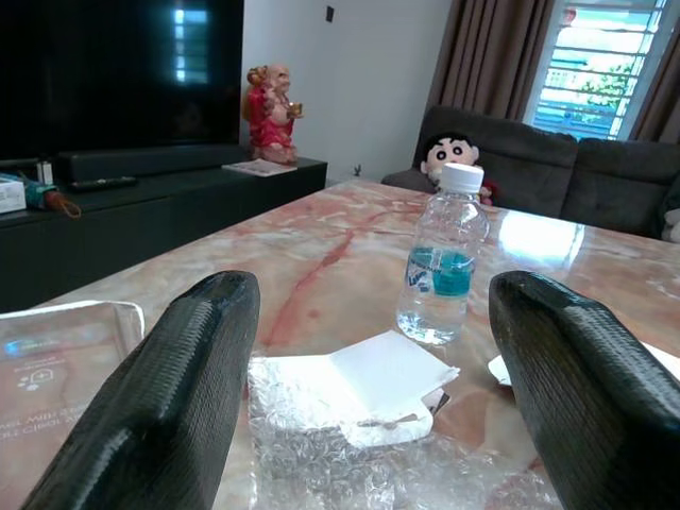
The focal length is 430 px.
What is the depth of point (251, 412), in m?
0.231
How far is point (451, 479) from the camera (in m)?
0.210
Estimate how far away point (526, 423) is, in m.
0.085
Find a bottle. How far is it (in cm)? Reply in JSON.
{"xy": [452, 228], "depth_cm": 30.5}
